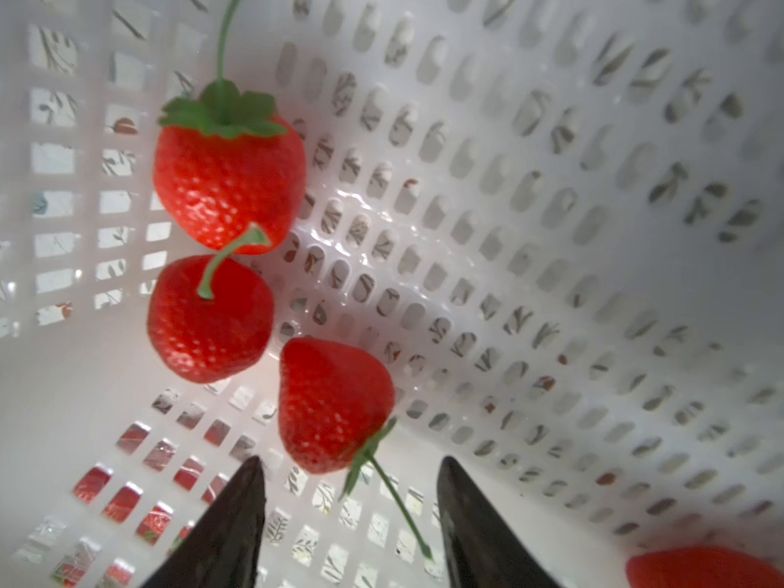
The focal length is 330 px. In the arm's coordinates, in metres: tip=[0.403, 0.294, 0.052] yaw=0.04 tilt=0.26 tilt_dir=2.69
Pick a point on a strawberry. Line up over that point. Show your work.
Strawberry: pixel (693, 566)
Going straight down, the gripper lands at: (359, 464)
Error right in the image ≈ 0.115 m
Error up in the image ≈ -0.046 m
Image right, in the arm's axes = (cos(yaw), sin(yaw)) = (cos(0.04), sin(0.04)) = (0.999, 0.040)
Image up, in the arm's axes = (-sin(yaw), cos(yaw)) = (-0.040, 0.999)
Move = error right × image right + error up × image up = 0.115 × (0.999, 0.040) + (-0.046) × (-0.040, 0.999) = (0.117, -0.041) m
Target = tip + move = (0.403, 0.294) + (0.117, -0.041) = (0.520, 0.253) m
Distance to move = √(0.117² + (-0.041)²) = 0.124 m
Lined up before the move (within 0.02 m)? 0.124 ≥ 0.02, so no
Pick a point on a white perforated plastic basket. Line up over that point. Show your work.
White perforated plastic basket: pixel (566, 235)
Going straight down, the gripper lands at: (359, 464)
Error right in the image ≈ 0.054 m
Error up in the image ≈ 0.062 m
Image right, in the arm's axes = (cos(yaw), sin(yaw)) = (cos(0.04), sin(0.04)) = (0.999, 0.040)
Image up, in the arm's axes = (-sin(yaw), cos(yaw)) = (-0.040, 0.999)
Move = error right × image right + error up × image up = 0.054 × (0.999, 0.040) + 0.062 × (-0.040, 0.999) = (0.051, 0.064) m
Target = tip + move = (0.403, 0.294) + (0.051, 0.064) = (0.454, 0.358) m
Distance to move = √(0.051² + 0.064²) = 0.082 m
Lined up before the move (within 0.02 m)? 0.082 ≥ 0.02, so no
